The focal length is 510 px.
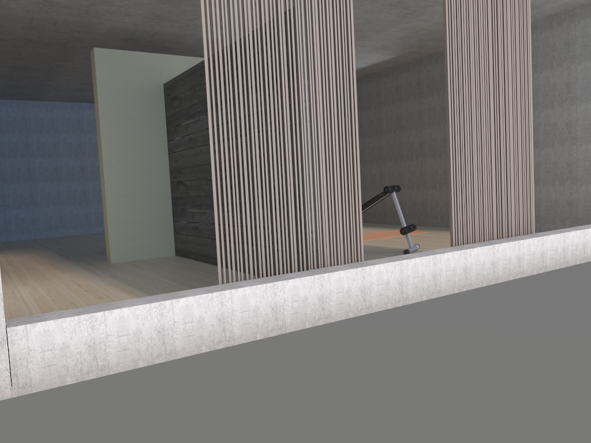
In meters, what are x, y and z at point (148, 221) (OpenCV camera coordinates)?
(-1.81, 0.00, 6.30)

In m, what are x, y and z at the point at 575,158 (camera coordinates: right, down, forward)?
(3.51, -0.78, 6.41)

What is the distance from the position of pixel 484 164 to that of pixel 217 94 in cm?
243

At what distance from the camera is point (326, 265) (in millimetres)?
3401

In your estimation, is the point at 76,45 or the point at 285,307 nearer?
the point at 285,307

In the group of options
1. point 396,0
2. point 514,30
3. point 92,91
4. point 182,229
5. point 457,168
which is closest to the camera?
point 457,168

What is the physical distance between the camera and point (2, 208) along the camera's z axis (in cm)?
1002

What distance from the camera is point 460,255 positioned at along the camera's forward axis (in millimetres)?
3818

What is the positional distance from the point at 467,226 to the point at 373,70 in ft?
18.3

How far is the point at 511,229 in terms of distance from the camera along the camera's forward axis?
447cm

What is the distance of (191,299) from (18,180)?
9.05 meters

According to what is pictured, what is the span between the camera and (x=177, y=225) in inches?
250

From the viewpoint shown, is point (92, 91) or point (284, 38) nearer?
point (284, 38)

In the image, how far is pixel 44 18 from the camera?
5.59 m

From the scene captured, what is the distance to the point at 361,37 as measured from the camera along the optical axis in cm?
695

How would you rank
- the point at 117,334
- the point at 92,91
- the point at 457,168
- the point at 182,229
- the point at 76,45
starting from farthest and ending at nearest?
the point at 92,91, the point at 76,45, the point at 182,229, the point at 457,168, the point at 117,334

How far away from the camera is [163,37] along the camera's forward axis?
648 centimetres

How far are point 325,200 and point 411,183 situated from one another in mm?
5729

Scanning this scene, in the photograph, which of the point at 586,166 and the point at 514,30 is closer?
the point at 514,30

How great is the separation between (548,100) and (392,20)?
231 cm

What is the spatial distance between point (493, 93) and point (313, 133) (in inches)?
74.3

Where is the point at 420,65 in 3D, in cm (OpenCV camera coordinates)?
(205, -257, 841)

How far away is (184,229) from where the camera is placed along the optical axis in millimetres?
6135
